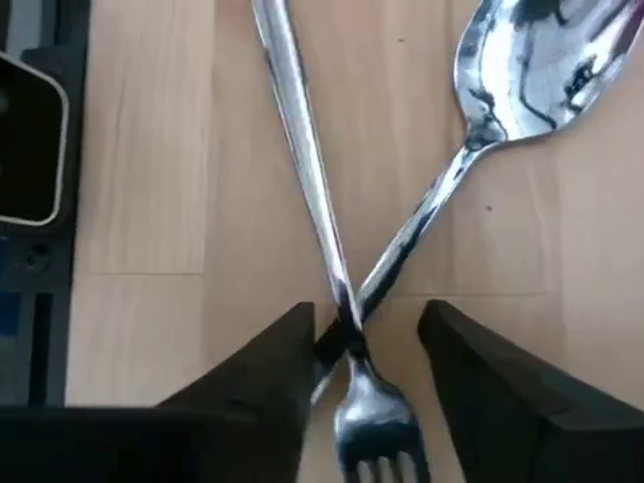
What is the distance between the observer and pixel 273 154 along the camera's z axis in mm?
123

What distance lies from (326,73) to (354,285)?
0.198ft

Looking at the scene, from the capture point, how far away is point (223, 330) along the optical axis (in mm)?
119

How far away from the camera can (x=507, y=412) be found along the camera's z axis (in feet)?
0.22

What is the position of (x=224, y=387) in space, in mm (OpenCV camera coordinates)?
(-14, 21, 63)

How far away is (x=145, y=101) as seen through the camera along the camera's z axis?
0.13 meters

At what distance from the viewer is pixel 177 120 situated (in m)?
0.13

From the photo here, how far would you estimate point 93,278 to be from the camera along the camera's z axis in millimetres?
125

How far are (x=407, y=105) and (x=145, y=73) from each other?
77 millimetres

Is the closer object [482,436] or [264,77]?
[482,436]

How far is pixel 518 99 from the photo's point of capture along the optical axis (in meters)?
0.11

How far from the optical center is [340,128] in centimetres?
12.2

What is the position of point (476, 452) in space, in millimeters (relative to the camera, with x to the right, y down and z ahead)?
(29, 39, 79)

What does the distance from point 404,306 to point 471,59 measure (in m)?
0.07

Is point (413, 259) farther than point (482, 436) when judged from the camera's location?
Yes

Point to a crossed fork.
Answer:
(305, 175)

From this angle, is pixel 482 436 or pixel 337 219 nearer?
pixel 482 436

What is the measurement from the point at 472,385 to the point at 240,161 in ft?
0.28
